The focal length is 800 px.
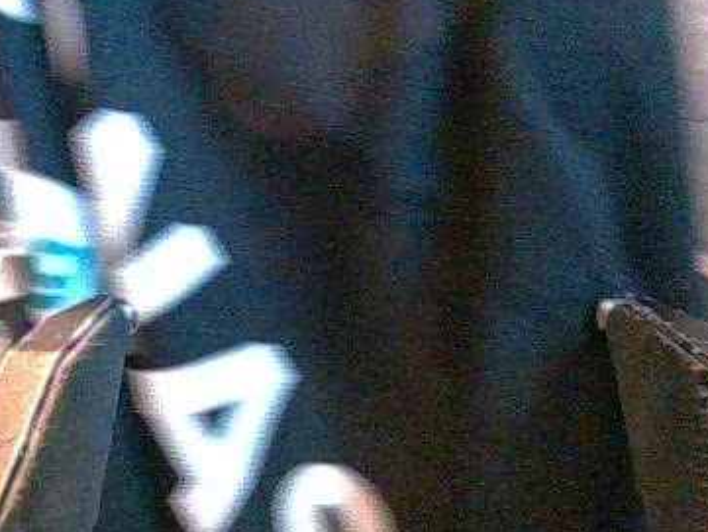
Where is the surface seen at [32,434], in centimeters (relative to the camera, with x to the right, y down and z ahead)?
(-3.0, 1.6, 7.4)

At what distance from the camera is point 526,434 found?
0.111 meters

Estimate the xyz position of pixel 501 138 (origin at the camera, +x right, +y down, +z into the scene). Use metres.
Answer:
(0.019, -0.017, 0.104)

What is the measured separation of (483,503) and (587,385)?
0.024m

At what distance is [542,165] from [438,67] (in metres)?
0.019

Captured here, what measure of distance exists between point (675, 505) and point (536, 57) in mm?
54

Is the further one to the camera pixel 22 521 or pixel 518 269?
pixel 518 269

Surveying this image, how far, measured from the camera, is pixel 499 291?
0.108 metres

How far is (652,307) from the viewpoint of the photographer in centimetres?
10.0

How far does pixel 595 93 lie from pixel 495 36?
0.052 feet

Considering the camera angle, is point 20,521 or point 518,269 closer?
point 20,521

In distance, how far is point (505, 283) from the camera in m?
0.106

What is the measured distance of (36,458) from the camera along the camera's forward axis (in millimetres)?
73

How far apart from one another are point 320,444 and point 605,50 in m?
0.068

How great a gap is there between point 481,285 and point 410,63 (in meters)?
0.032

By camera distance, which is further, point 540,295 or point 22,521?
point 540,295

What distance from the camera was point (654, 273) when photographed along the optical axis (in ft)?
0.349

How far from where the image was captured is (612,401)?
10.6 cm

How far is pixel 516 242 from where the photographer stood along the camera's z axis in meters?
0.104

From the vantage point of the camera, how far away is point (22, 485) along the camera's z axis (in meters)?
0.070

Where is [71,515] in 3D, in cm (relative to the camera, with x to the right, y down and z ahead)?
(-2.8, 2.5, 8.0)
